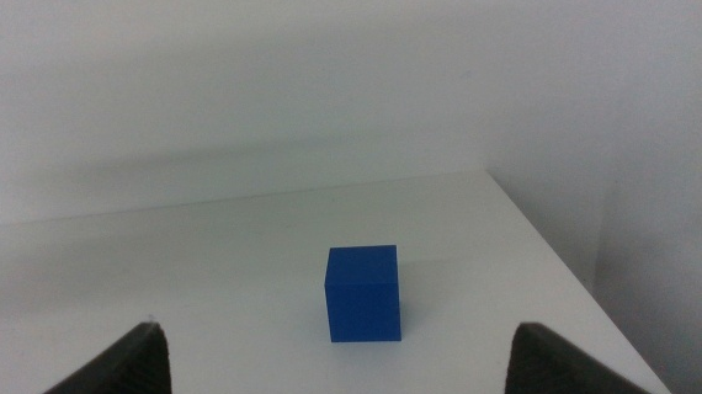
The distance from the camera to the blue cube comes out to 370 mm.
Centering the tool tip on the blue cube calls for a sideways translation of 31 mm right.
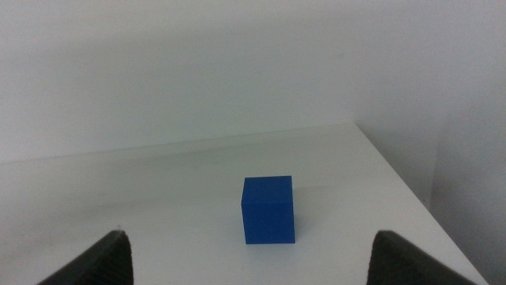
The distance from the camera to the blue cube comes out to 370 mm.
Centering the tool tip on the blue cube calls for a sideways translation of 31 mm right.
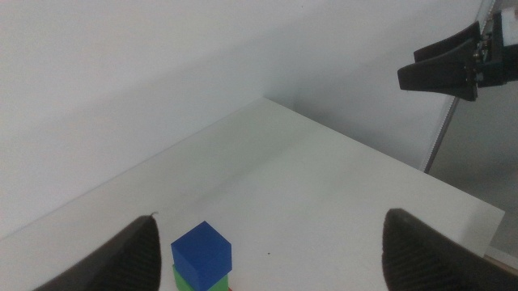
The distance from the camera to the blue cube comes out to 421 mm.
Centering the tool tip on the blue cube calls for a sideways translation of 69 mm left.
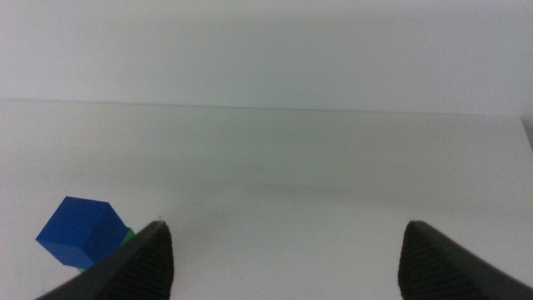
The distance from the camera to the blue cube comes out to 350 mm.
Centering the tool tip on the blue cube calls for a sideways translation of 177 mm left.
